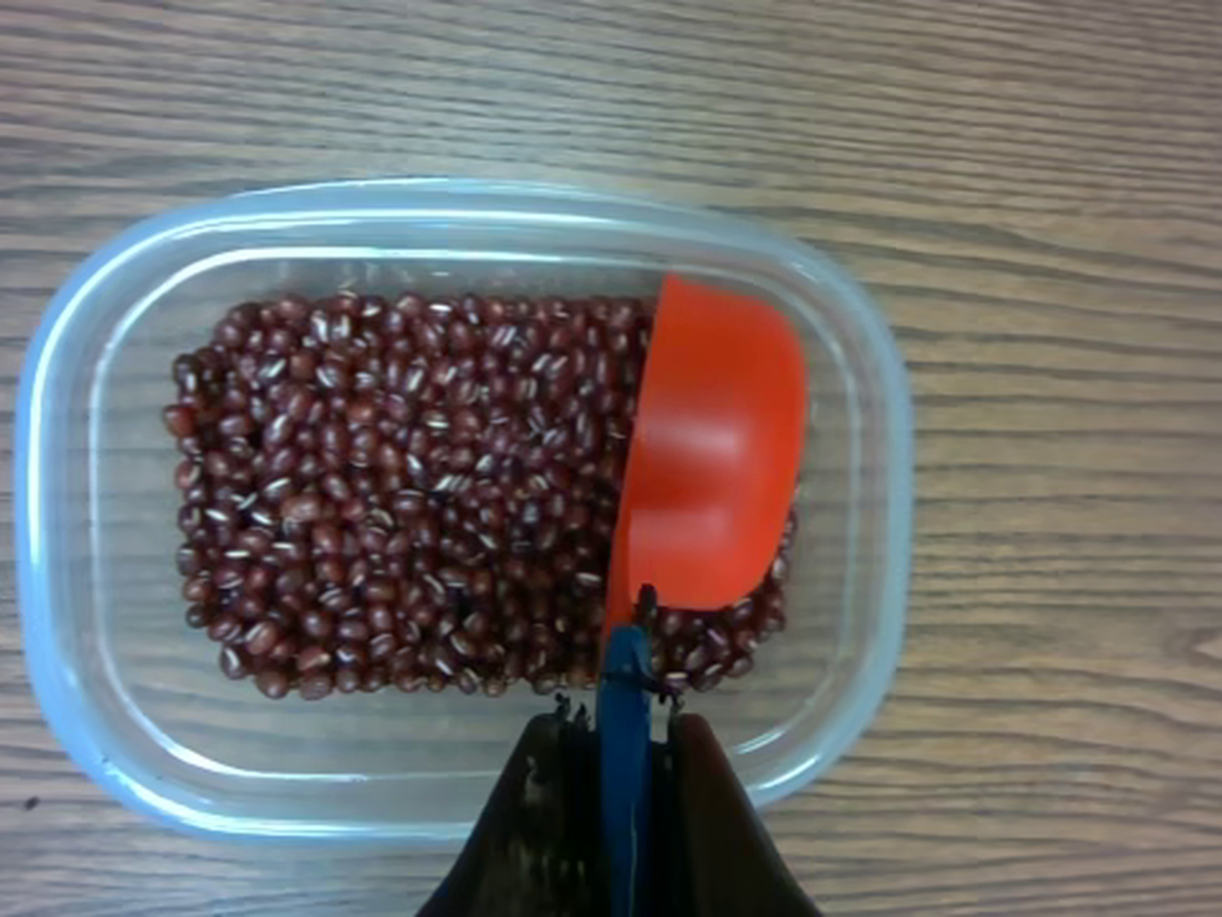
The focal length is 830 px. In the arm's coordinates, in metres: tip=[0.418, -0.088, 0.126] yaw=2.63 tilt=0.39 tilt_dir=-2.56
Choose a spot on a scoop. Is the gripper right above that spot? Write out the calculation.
Scoop: pixel (716, 444)
Going straight down, the gripper lands at: (643, 758)
Error right in the picture ≈ 0.022 m
Error up in the picture ≈ 0.032 m
Picture right, in the arm's axes = (cos(yaw), sin(yaw)) = (cos(2.63), sin(2.63)) = (-0.872, 0.490)
Picture up, in the arm's axes = (-sin(yaw), cos(yaw)) = (-0.490, -0.872)
Move = error right × picture right + error up × picture up = 0.022 × (-0.872, 0.490) + 0.032 × (-0.490, -0.872) = (-0.035, -0.017) m
New position = tip + move = (0.418, -0.088) + (-0.035, -0.017) = (0.383, -0.105) m
Distance to move = √((-0.035)² + (-0.017)²) = 0.039 m
Lined up (within 0.02 m)? 0.039 ≥ 0.02, so no
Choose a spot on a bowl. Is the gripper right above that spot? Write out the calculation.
Bowl: pixel (355, 765)
Going straight down, the gripper lands at: (643, 758)
Error right in the picture ≈ -0.054 m
Error up in the picture ≈ -0.059 m
Picture right, in the arm's axes = (cos(yaw), sin(yaw)) = (cos(2.63), sin(2.63)) = (-0.872, 0.490)
Picture up, in the arm's axes = (-sin(yaw), cos(yaw)) = (-0.490, -0.872)
Move = error right × picture right + error up × picture up = -0.054 × (-0.872, 0.490) + (-0.059) × (-0.490, -0.872) = (0.076, 0.025) m
New position = tip + move = (0.418, -0.088) + (0.076, 0.025) = (0.494, -0.063) m
Distance to move = √(0.076² + 0.025²) = 0.080 m
Lined up (within 0.02 m)? 0.080 ≥ 0.02, so no
